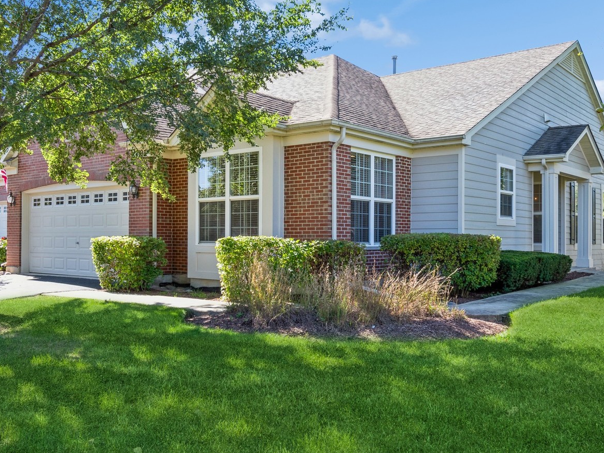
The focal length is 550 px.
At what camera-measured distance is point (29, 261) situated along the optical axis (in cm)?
1640

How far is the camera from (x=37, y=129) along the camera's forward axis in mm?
6965

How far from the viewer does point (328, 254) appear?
9.77 m

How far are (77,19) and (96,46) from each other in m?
0.75

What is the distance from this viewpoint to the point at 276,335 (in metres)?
7.04

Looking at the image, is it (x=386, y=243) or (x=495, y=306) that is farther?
(x=386, y=243)

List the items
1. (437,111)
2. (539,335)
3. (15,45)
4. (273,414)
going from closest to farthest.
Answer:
(273,414)
(539,335)
(15,45)
(437,111)

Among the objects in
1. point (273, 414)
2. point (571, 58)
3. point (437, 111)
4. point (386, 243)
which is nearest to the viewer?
point (273, 414)

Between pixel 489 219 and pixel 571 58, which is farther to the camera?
pixel 571 58

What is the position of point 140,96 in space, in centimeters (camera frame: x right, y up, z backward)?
(-230, 186, -796)

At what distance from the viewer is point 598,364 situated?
5.48m

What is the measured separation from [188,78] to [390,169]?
5525mm

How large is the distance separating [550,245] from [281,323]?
10.1m

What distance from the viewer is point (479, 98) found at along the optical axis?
1408cm

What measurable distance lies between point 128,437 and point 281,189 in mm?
7694

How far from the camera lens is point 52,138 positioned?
7475 mm

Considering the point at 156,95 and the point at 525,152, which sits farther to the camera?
the point at 525,152

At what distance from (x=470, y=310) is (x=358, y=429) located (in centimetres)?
540

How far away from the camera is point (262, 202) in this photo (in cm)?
1108

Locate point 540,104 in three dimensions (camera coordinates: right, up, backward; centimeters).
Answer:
(684, 352, -1562)

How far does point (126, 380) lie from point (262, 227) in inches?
239

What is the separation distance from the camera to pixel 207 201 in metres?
12.2

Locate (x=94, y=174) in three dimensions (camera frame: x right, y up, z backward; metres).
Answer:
(-5.29, 1.34, -14.25)
